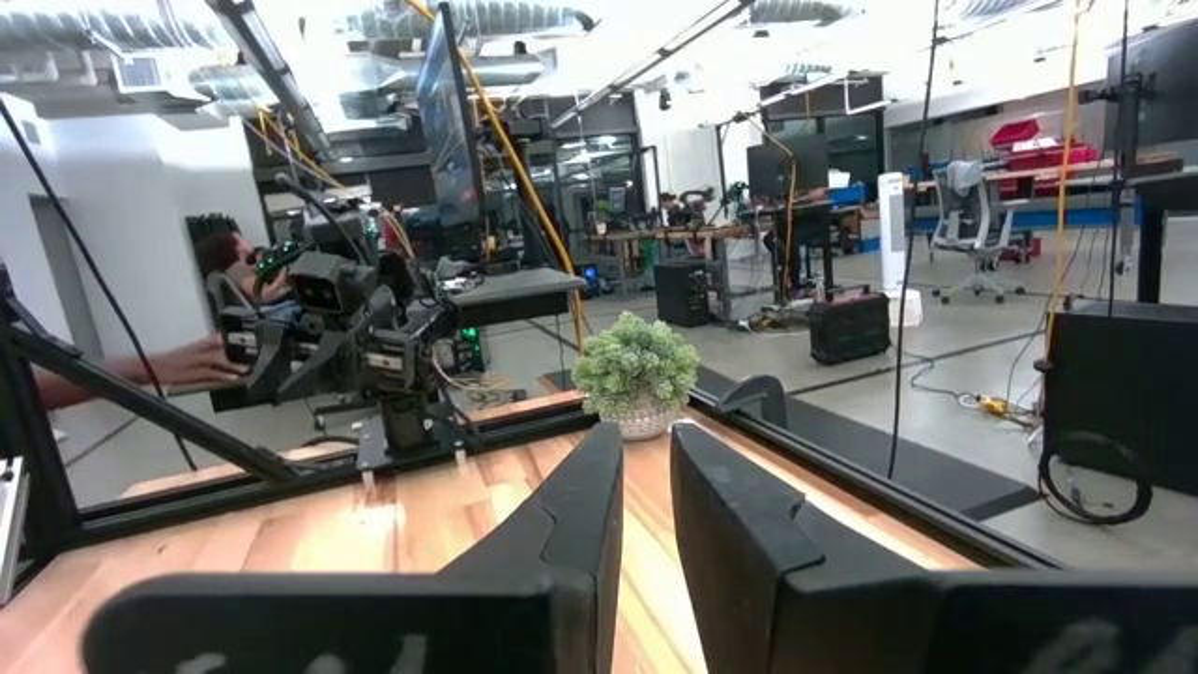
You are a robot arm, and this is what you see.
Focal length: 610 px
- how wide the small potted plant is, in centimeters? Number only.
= 13.2
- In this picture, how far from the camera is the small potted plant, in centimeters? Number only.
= 66.6
